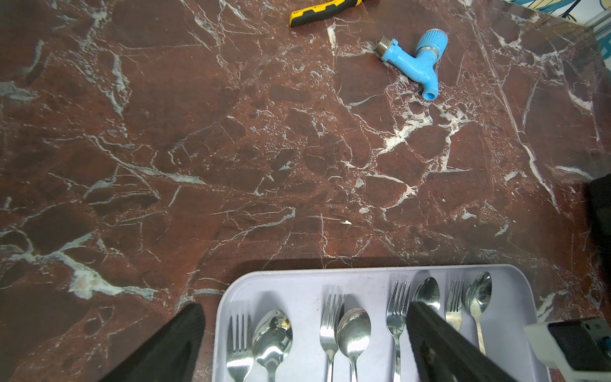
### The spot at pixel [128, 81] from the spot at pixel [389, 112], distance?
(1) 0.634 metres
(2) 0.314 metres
2

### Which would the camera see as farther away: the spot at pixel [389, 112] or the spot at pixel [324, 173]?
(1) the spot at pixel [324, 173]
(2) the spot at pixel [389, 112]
2

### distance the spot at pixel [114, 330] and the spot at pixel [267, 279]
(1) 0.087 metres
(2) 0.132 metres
2

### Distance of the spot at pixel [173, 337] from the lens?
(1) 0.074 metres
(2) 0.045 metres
1

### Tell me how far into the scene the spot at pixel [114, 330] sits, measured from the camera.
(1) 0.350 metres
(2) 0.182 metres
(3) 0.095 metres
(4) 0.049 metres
2

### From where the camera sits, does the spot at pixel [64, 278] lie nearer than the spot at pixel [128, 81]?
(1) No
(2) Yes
2

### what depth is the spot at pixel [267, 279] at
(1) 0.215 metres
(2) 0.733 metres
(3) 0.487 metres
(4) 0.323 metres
1

